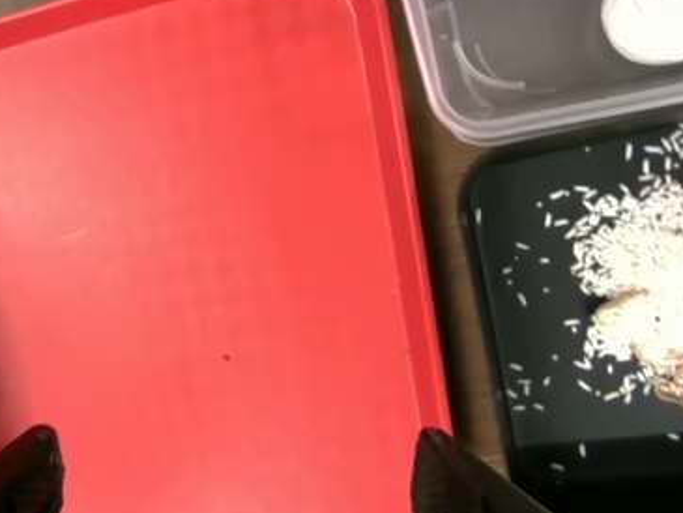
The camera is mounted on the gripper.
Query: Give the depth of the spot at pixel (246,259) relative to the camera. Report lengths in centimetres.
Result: 33.2 centimetres
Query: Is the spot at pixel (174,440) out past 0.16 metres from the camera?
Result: Yep
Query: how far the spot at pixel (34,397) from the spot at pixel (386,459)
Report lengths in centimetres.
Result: 21.8 centimetres
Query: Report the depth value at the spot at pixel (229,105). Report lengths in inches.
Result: 12.5 inches
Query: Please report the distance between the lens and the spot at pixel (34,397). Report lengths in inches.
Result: 14.2 inches
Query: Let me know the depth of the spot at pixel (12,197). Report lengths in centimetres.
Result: 33.8 centimetres
